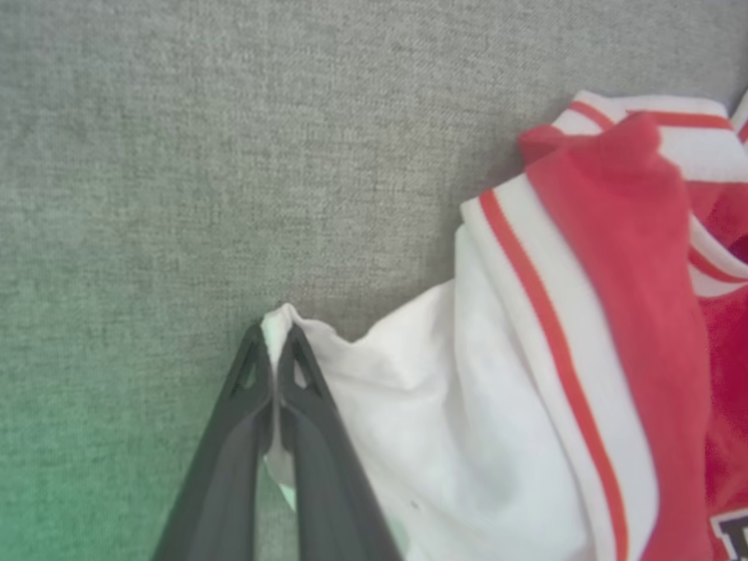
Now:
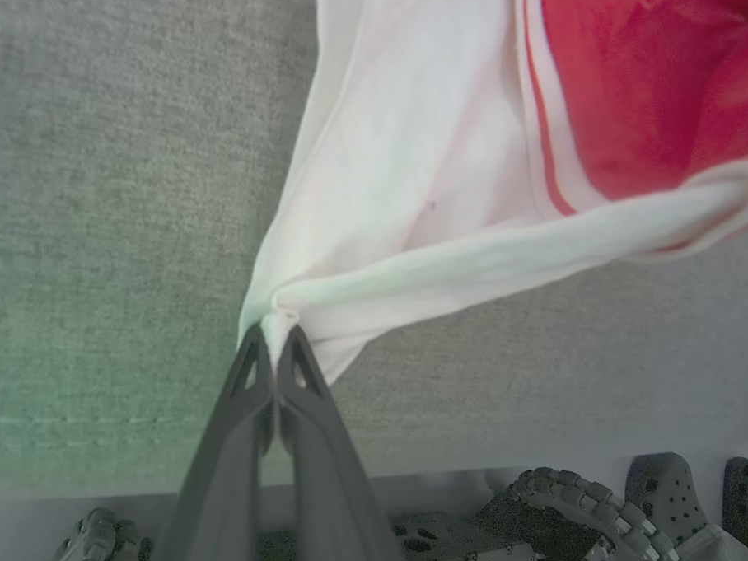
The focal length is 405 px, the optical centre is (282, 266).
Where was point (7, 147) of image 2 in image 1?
out of view
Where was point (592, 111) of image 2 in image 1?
out of view
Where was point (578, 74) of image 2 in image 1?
out of view
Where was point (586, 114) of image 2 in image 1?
out of view
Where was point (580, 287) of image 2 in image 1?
out of view
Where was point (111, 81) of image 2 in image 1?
out of view
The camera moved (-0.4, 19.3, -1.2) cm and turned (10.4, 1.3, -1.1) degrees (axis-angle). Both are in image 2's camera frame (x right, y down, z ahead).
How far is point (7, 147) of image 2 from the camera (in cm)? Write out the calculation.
Same point in image 1: out of view, so can't triangulate
Depth by eye ≈ 8.4 cm
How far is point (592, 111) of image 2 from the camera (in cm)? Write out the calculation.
Same point in image 1: out of view, so can't triangulate
Depth by eye ≈ 11.5 cm
